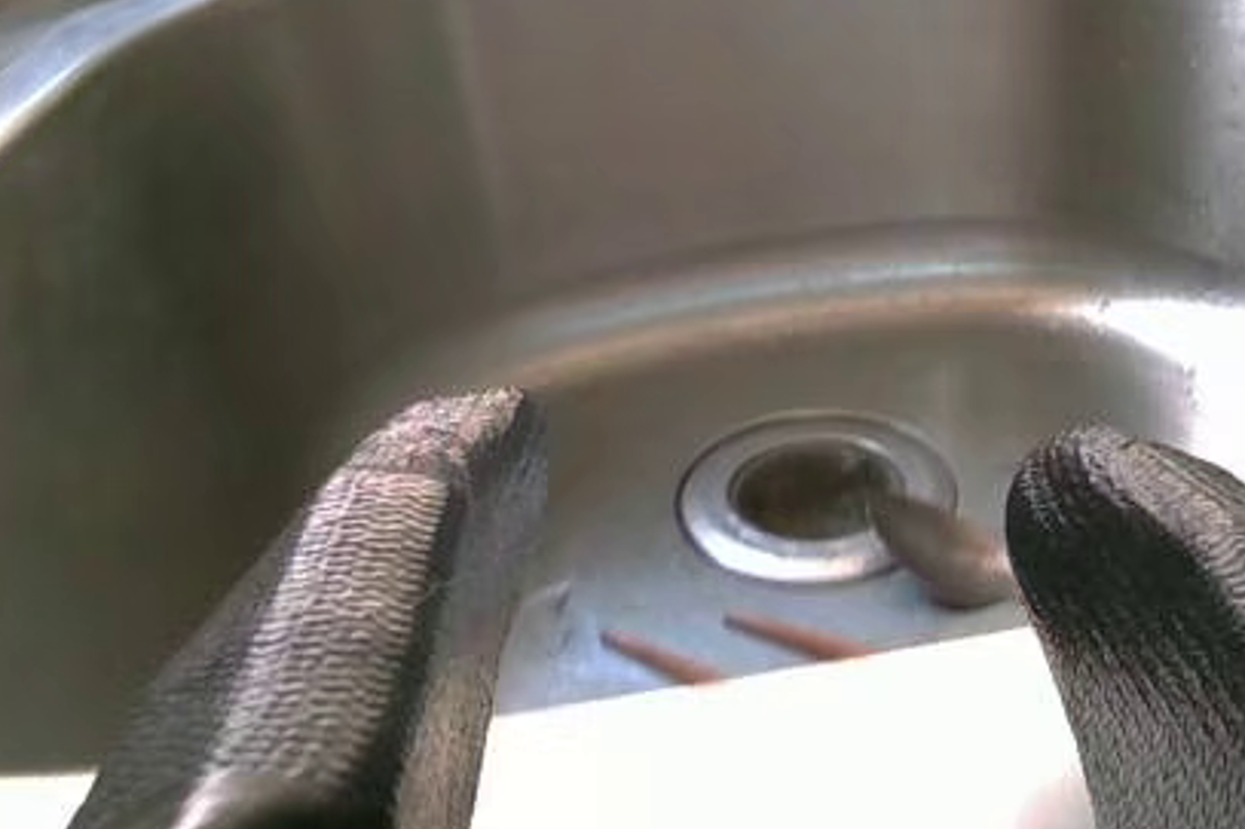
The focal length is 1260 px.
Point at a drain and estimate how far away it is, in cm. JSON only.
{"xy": [772, 503], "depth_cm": 47.2}
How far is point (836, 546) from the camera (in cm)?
44.7
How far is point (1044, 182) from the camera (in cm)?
53.7
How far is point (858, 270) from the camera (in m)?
0.562
